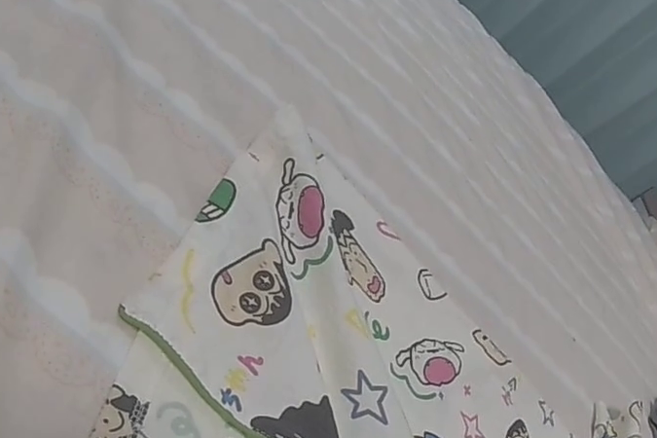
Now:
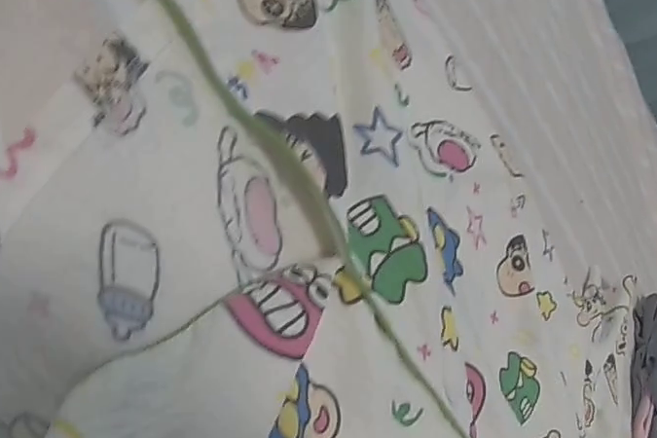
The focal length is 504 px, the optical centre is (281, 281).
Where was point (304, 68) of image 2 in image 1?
[287, 359]
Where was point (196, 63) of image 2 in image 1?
[190, 387]
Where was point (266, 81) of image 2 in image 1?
[255, 383]
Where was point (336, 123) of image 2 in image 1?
[324, 404]
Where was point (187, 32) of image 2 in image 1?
[177, 362]
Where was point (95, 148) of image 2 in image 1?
out of view
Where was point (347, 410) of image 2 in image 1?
out of view
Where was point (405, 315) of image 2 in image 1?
out of view
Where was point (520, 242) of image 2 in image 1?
[518, 427]
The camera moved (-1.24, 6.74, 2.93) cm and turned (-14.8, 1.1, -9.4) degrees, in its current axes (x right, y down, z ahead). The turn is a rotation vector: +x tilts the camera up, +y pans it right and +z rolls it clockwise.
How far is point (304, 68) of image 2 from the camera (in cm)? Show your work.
Same point in image 1: (287, 359)
Lens distortion: too large to triangulate
Estimated depth ≈ 21.4 cm
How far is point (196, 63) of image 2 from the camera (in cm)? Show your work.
Same point in image 1: (190, 387)
Lens distortion: too large to triangulate
Estimated depth ≈ 18.1 cm
